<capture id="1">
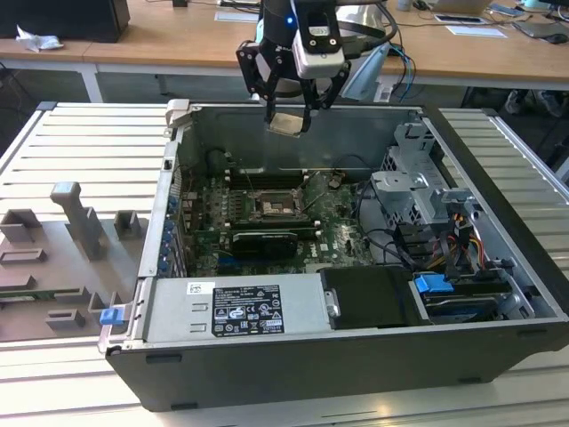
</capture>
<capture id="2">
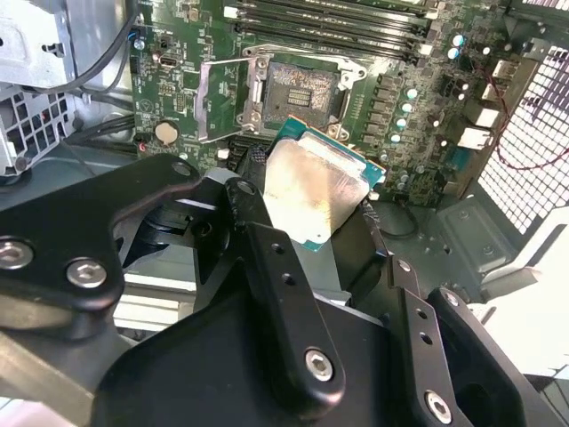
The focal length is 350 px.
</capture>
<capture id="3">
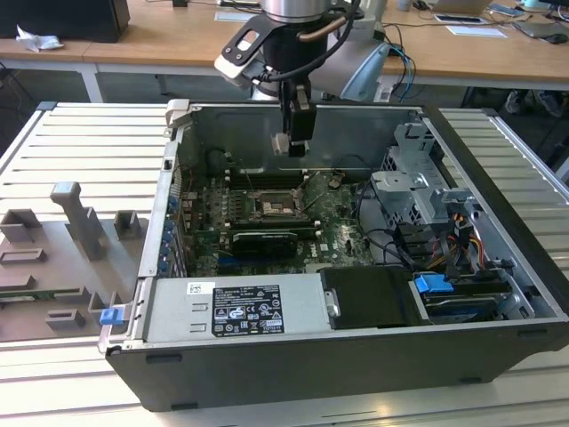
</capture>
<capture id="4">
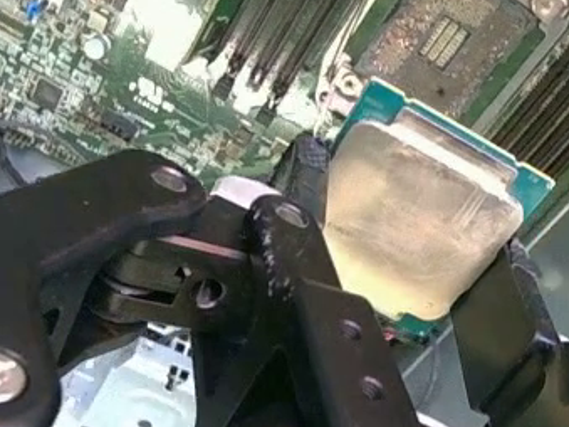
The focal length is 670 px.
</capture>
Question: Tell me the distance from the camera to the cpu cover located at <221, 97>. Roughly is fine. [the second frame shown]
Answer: 30 centimetres.

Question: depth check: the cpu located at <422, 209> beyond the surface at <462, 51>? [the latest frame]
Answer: No.

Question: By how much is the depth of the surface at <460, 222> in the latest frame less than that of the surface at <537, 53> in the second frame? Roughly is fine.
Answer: 11 centimetres.

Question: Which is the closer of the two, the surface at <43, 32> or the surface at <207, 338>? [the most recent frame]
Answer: The surface at <207, 338>.

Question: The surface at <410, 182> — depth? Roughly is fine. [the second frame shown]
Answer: 35 centimetres.

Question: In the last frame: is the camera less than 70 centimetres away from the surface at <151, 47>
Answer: Yes.

